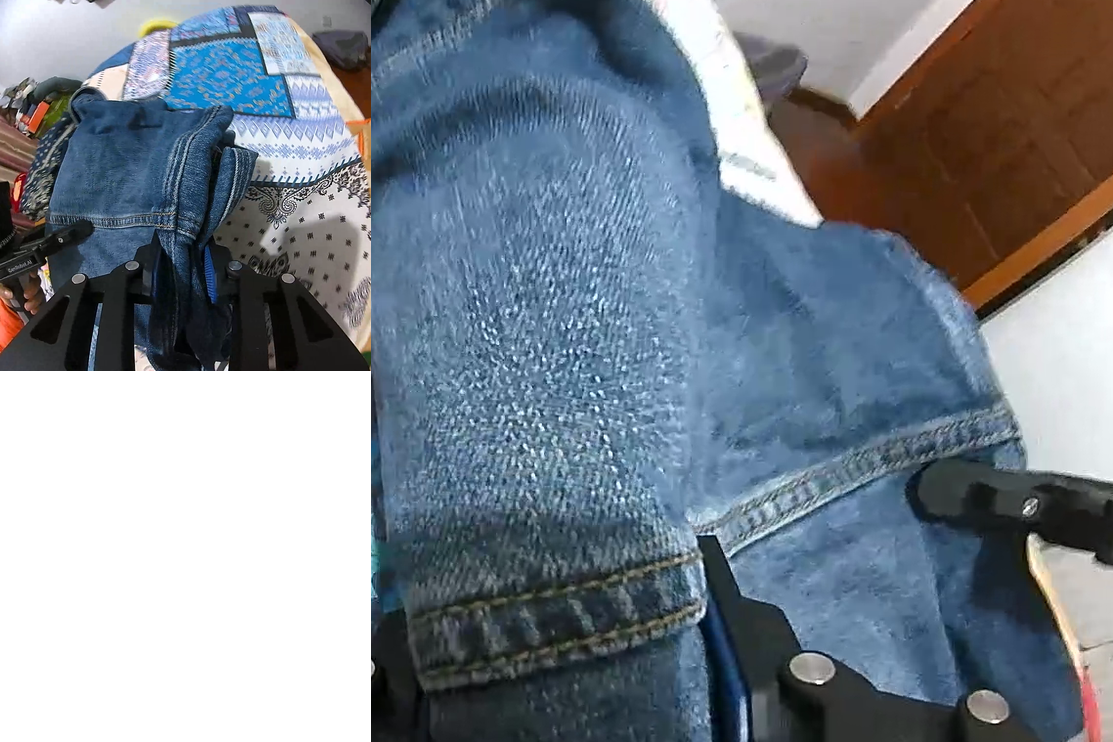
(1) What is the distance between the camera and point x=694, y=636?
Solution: Looks like 3.6 inches.
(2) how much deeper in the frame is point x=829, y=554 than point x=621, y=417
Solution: Depth difference is 2.2 inches.
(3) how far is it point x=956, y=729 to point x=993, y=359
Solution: That's roughly 50.3 inches.
